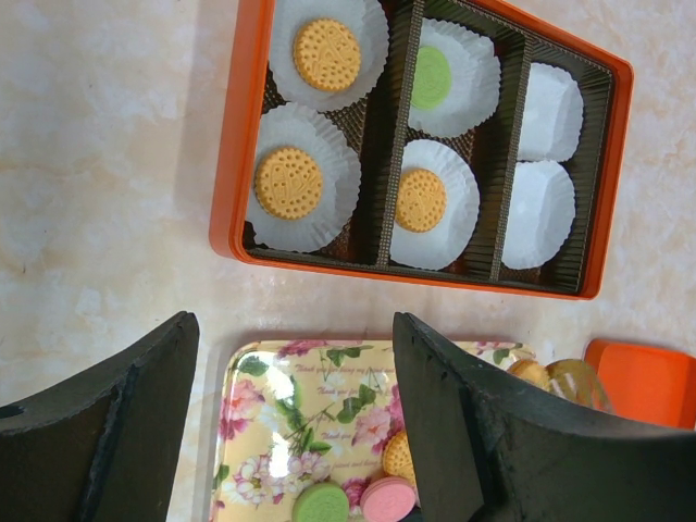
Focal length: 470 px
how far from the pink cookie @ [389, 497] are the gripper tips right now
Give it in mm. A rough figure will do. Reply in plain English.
The gap is 286 mm.

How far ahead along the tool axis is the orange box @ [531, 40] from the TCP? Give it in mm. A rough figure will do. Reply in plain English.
273 mm more.

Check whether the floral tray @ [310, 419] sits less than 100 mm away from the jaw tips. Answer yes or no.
No

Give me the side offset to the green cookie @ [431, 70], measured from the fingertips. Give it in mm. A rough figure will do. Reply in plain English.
Looks like 104 mm to the right.

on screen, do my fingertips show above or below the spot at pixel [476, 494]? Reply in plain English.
In the photo, the fingertips are above the spot at pixel [476, 494].

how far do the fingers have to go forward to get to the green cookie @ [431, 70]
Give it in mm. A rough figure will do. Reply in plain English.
Around 259 mm to go.

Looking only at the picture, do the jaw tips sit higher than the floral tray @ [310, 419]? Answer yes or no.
Yes.

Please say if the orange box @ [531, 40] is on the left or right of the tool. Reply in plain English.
Confirmed: right.

